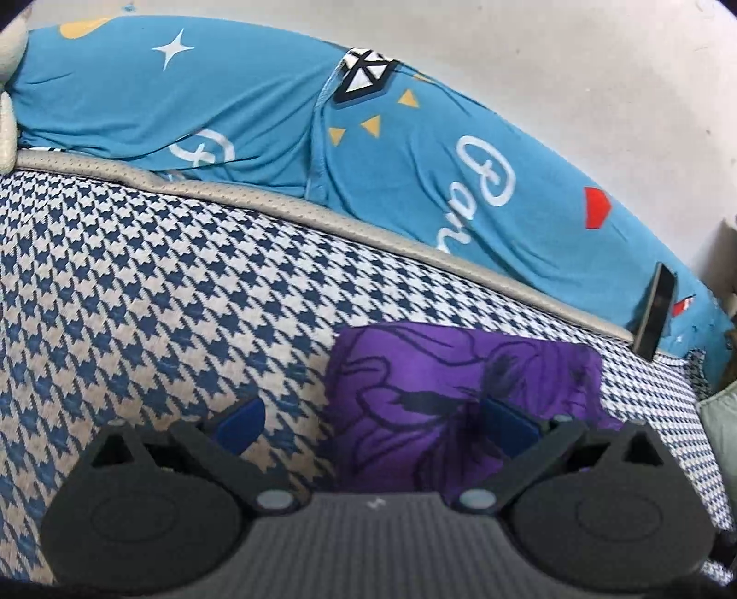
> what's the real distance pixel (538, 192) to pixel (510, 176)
approximately 1.7 inches
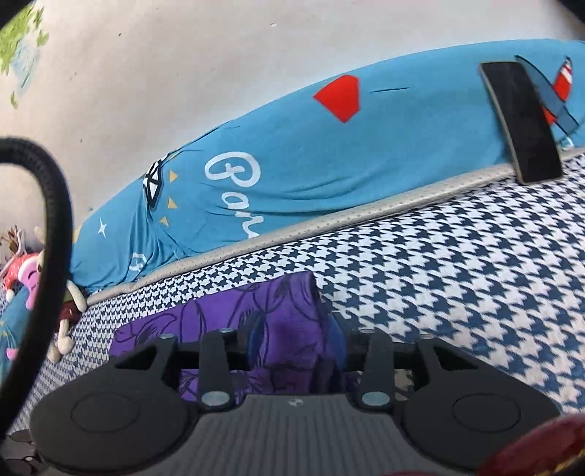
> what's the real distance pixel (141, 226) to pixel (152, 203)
approximately 2.3 inches
